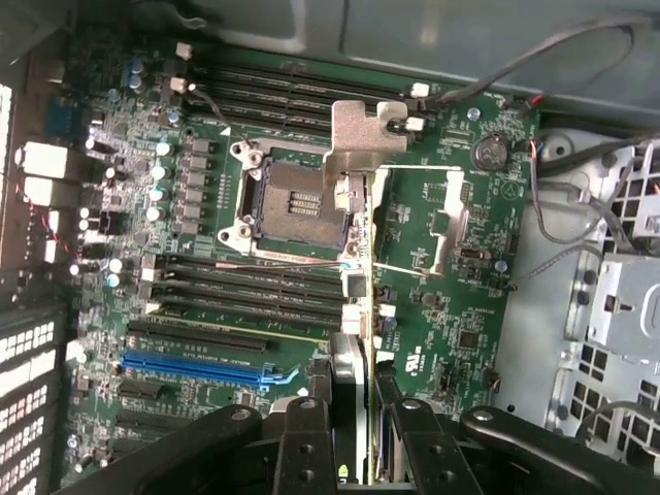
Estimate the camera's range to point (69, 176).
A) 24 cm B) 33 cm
A)
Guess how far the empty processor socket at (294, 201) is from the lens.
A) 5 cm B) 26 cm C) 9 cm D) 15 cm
B)
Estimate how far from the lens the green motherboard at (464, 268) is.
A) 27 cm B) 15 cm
A)
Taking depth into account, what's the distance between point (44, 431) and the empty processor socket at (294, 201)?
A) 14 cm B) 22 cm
B)
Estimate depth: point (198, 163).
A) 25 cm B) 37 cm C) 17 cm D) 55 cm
A)
